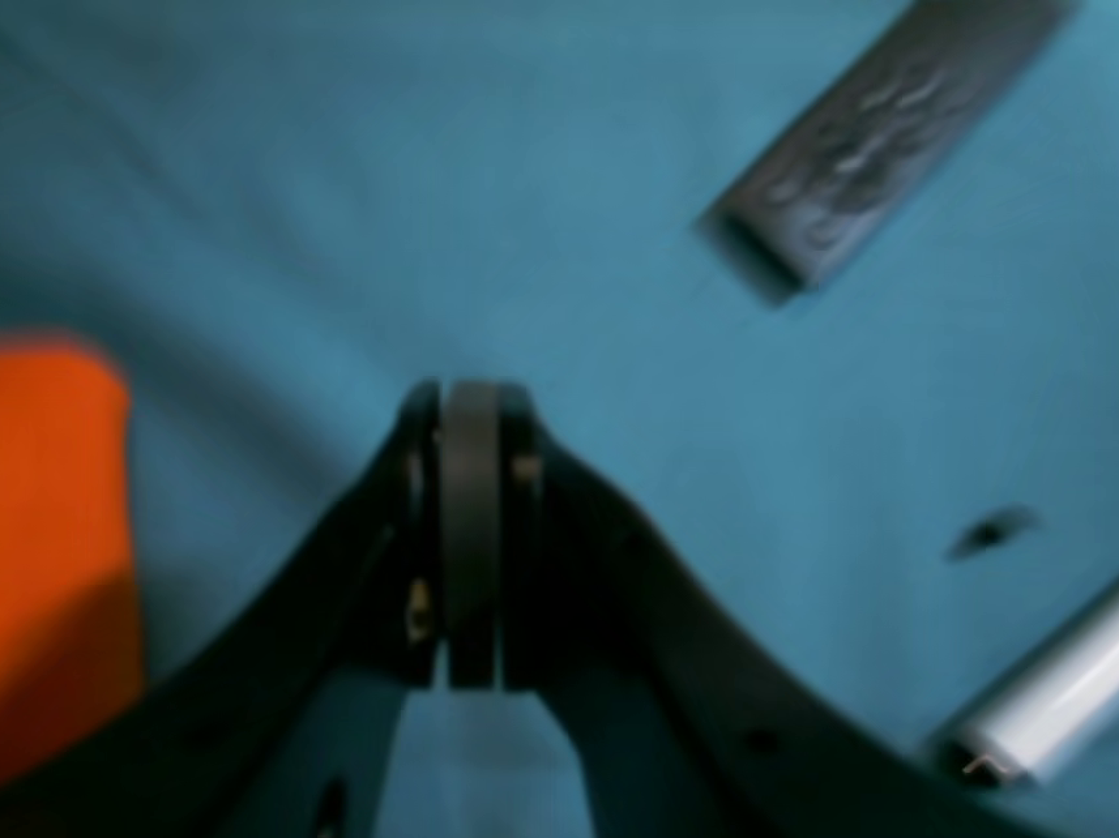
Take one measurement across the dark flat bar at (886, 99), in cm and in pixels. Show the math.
Actual size ≈ 4.3 cm
Edge pixels: (851, 65), (947, 159)
Size in pixels = sqrt((947 - 851)^2 + (159 - 65)^2) = 134 px
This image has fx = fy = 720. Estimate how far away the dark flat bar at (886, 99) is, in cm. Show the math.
Distance = focal length * actual size / size in pixels = 720 * 4.3 / 134 = 23.1 cm
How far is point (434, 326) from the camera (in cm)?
20.7
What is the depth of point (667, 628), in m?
0.07
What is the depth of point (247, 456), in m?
0.20
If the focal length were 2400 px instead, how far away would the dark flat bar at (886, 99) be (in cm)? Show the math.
Distance = focal length * actual size / size in pixels = 2400 * 4.3 / 134 = 77.0 cm
